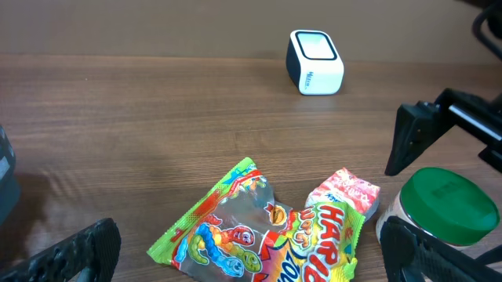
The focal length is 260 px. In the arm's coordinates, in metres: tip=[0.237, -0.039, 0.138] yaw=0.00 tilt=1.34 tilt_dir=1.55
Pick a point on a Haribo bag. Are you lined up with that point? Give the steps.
Haribo bag: pixel (263, 235)
Where the gripper would land if it went straight down: below the picture
Offset right in the picture: about 0.019 m
Offset up in the picture: about 0.055 m
Picture right, in the arm's axes = (cos(yaw), sin(yaw)) = (cos(0.00), sin(0.00)) = (1.000, 0.000)
Picture up, in the arm's axes = (-sin(yaw), cos(yaw)) = (0.000, 1.000)
Move = offset right * picture right + offset up * picture up = 0.019 * (1.000, 0.000) + 0.055 * (0.000, 1.000) = (0.019, 0.055) m
New position = tip + move = (0.237, -0.039) + (0.019, 0.055) = (0.256, 0.016) m
Length of the move = sqrt(0.019^2 + 0.055^2) = 0.058 m
Lined up (within 0.02 m)? 0.058 >= 0.02, so no
